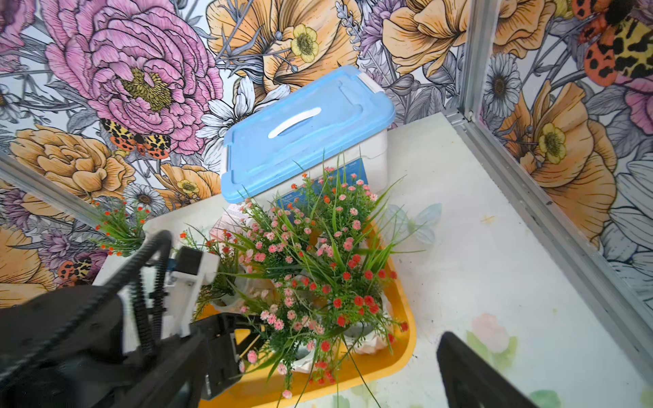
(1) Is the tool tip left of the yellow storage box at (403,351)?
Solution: Yes.
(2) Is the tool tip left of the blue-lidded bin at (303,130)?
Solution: No.
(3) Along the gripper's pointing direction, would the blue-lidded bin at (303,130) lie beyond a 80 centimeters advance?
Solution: No.
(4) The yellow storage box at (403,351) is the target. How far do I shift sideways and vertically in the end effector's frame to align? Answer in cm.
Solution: Right 9.7 centimeters; down 16.8 centimeters.
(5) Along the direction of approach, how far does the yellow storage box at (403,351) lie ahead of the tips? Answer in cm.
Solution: 11.2 centimeters.
